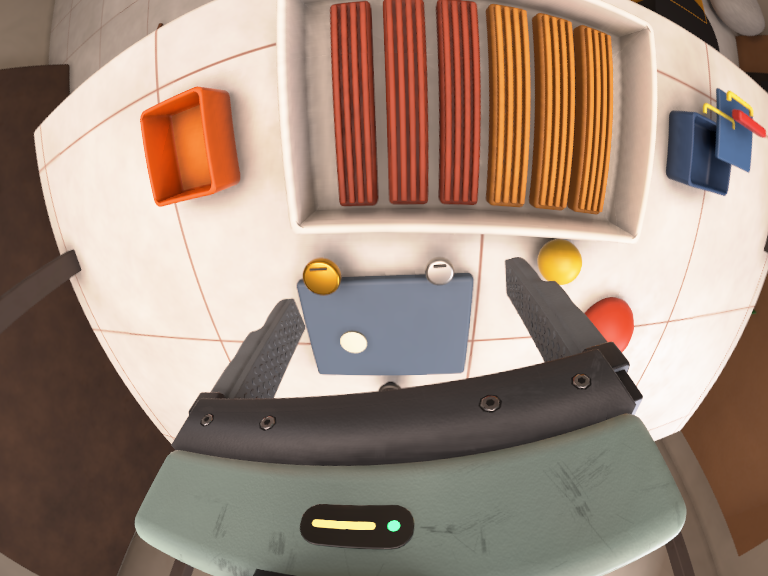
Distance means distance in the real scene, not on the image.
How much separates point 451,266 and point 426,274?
28 millimetres

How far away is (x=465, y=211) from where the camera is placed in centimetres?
30.3

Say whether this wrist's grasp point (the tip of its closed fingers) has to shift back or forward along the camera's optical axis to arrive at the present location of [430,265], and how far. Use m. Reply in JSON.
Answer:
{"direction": "forward", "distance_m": 0.161}

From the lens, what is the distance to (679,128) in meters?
0.210

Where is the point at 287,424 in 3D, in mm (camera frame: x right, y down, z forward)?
(-22, 31, 61)

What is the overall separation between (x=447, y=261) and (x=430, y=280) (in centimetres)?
2.8

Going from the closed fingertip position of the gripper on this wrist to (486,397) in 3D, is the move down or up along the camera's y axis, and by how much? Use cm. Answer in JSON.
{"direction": "down", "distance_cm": 1.8}

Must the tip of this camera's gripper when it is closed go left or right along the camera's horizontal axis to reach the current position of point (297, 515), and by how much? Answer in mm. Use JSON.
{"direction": "left", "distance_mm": 23}

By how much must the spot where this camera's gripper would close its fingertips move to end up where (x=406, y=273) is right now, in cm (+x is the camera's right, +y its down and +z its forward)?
(2.0, -2.2, 21.3)

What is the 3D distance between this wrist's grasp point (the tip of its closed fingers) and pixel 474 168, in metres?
0.181

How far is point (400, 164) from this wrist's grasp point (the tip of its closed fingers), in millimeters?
169

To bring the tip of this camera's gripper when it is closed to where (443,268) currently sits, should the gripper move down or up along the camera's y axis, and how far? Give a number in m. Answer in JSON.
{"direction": "up", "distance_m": 0.025}

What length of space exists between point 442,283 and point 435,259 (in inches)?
1.12

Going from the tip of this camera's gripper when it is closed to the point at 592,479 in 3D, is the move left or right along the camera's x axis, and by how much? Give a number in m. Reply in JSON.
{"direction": "right", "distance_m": 0.026}

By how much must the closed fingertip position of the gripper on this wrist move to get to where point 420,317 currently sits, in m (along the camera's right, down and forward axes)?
(0.038, 0.033, 0.221)

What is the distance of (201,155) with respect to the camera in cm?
29.5

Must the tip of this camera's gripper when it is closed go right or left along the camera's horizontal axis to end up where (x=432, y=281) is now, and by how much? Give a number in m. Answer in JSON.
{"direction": "right", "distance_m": 0.045}

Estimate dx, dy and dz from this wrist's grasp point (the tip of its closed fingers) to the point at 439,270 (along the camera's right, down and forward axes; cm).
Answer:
(5.1, -2.3, 16.2)

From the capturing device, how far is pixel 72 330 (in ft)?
3.379

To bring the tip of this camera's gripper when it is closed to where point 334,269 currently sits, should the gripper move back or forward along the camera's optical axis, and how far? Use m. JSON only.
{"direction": "forward", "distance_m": 0.166}
